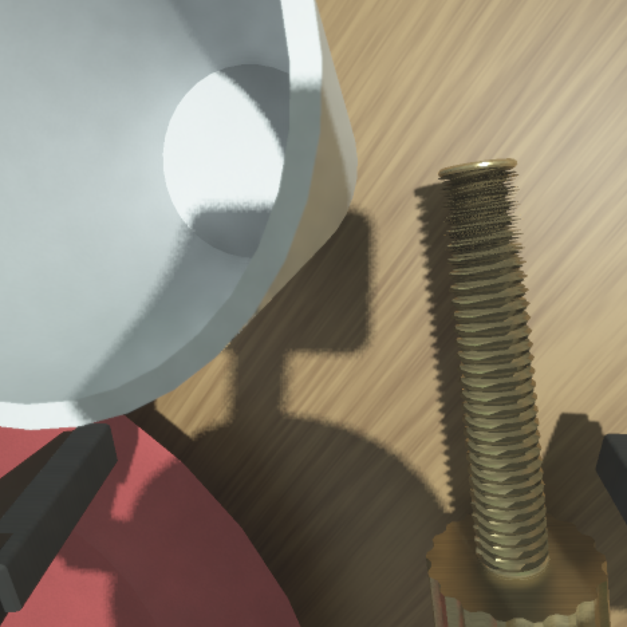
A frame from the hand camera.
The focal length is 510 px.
(1) How much space is there between your fingertips and the cup?
[a] 0.263 m [b] 0.116 m [c] 0.077 m [d] 0.175 m
Solution: c
(2) How far is the bolt displaced sideways from the gripper fingers?
[a] 0.029 m left [b] 0.029 m right
Solution: b
(3) Describe the move, relative to the hand, that would put the fingertips at pixel 385,94.
[a] 0.006 m right, 0.067 m up and 0.043 m forward [b] 0.006 m right, 0.067 m down and 0.043 m forward
Solution: a
(4) Robot, is pixel 595,8 under 0.05 m from your finger tips?
[a] No [b] Yes
Solution: a
(5) What side-to-side motion aligns the claw with pixel 331,587 (m)?
Solution: 0.009 m left
(6) What's the approach-axis offset to pixel 331,587 from the fingertips (m)?
Solution: 0.012 m
